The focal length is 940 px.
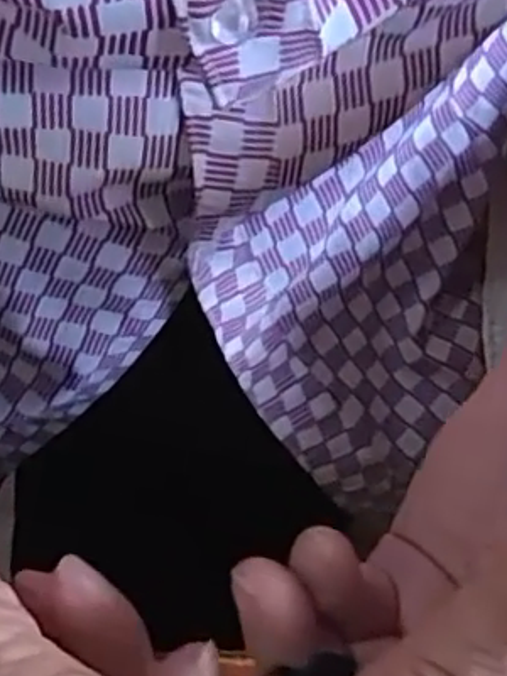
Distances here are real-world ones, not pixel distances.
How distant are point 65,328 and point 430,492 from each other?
0.162 m

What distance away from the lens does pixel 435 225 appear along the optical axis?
393mm

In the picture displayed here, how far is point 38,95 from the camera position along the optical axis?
258 millimetres

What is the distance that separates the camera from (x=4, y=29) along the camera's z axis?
0.705 ft

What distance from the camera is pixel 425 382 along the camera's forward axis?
41.6 centimetres

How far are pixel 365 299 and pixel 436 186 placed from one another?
0.172 ft

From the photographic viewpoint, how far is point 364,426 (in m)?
0.403

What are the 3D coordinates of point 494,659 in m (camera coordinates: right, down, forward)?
(0.043, 0.058, 0.171)

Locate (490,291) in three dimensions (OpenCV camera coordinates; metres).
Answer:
(0.093, -0.018, 0.385)

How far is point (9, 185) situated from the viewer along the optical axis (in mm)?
277

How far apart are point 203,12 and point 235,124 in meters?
0.074

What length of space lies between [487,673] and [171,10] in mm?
145

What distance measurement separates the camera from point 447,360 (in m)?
0.410

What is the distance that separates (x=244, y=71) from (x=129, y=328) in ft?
0.463

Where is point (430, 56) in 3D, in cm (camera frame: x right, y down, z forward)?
(5.0, -8.1, 28.5)

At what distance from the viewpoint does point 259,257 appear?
1.111 ft

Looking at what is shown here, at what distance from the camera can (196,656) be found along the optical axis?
18.3cm
